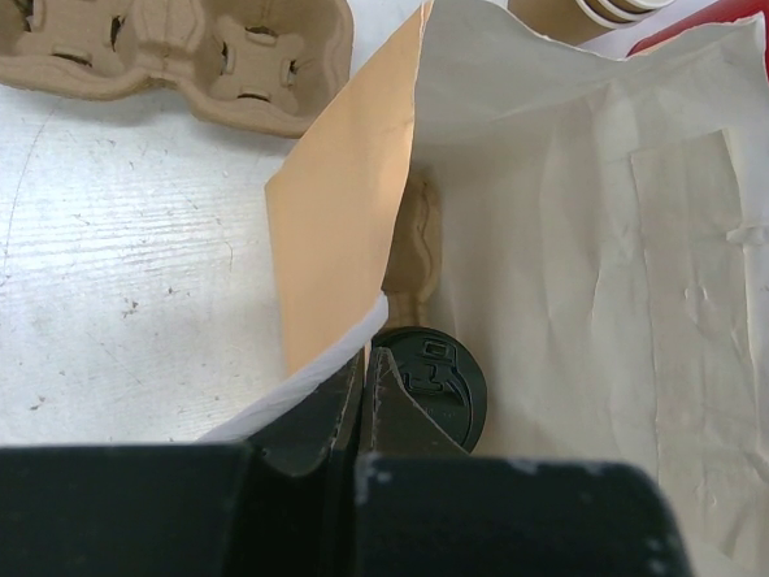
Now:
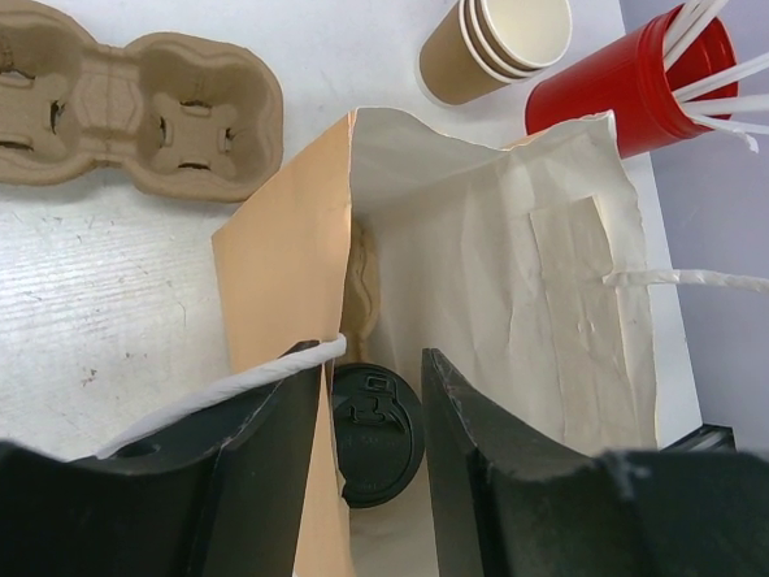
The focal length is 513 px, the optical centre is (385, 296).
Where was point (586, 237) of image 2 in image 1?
[707, 182]
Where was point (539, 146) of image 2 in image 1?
[655, 68]
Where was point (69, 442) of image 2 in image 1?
[105, 372]
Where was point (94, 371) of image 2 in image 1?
[135, 303]
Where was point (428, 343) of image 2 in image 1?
[494, 308]
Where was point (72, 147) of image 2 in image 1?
[128, 63]
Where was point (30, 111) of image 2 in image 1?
[92, 24]
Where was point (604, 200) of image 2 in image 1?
[738, 136]
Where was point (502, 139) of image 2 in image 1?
hidden
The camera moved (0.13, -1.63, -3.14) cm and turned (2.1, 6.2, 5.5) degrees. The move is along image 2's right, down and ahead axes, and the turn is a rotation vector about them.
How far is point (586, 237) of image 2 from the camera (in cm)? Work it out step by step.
Same point in image 1: (707, 182)
Lens distortion: small
With the camera's turn undone = (707, 182) rotated by (-2.1, -6.2, -5.5) degrees = (622, 182)
Parallax in y = 182 - 237 = -55 px
Pixels from centre = 182 - 296 = -114 px
Depth = (focal length * move down - pixels from centre * move ahead) / parallax = (513 * (-1.63) - (-114) * (-3.14)) / (-55) = (-836.19 - 357.96) / (-55) = -1194.15 / (-55) = 21.7 cm
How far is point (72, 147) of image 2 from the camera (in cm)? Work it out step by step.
Same point in image 1: (128, 63)
Lens distortion: small
With the camera's turn undone = (128, 63) rotated by (-2.1, -6.2, -5.5) degrees = (37, 100)
Parallax in y = 100 - 147 = -47 px
Pixels from centre = 100 - 296 = -196 px
Depth = (focal length * move down - pixels from centre * move ahead) / parallax = (513 * (-1.63) - (-196) * (-3.14)) / (-47) = (-836.19 - 615.44) / (-47) = -1451.63 / (-47) = 30.9 cm
